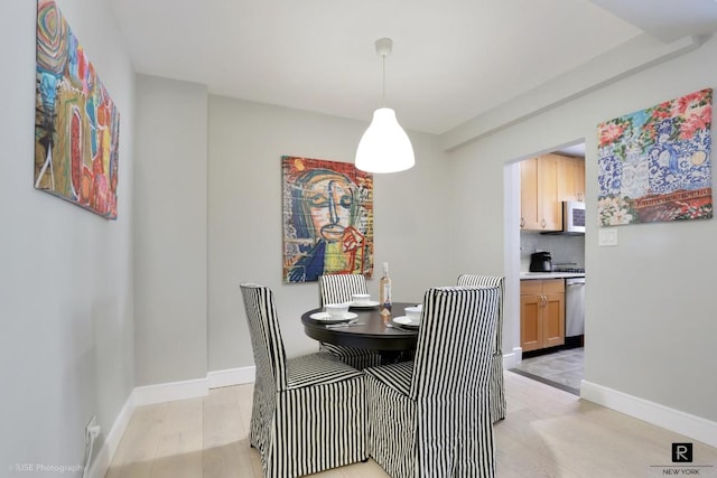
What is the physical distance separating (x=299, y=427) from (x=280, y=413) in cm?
13

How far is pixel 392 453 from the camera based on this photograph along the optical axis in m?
1.75

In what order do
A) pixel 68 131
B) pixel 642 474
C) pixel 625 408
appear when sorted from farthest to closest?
pixel 625 408 → pixel 642 474 → pixel 68 131

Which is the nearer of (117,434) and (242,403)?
(117,434)

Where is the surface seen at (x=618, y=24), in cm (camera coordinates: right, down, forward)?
(157, -130, 218)

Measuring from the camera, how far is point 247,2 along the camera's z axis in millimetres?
1986

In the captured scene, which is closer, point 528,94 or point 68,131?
point 68,131

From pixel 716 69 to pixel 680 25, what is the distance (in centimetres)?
35

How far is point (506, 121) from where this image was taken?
3.31 m

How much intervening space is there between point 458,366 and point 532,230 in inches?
132

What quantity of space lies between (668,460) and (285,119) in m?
3.58

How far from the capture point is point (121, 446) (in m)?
2.09

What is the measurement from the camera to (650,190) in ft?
7.64

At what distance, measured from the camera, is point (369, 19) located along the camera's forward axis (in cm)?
214

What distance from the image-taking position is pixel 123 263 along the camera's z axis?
2.35 metres

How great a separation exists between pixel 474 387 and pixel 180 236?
2364 millimetres

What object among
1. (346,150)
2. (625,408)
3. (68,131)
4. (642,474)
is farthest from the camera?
(346,150)

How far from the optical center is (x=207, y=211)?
3064 millimetres

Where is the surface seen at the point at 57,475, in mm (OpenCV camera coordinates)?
(-1055, 829, 1270)

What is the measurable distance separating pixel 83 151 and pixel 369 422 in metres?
1.84

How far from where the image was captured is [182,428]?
232cm

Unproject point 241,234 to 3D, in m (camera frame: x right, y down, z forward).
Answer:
(-1.03, -0.04, 3.19)
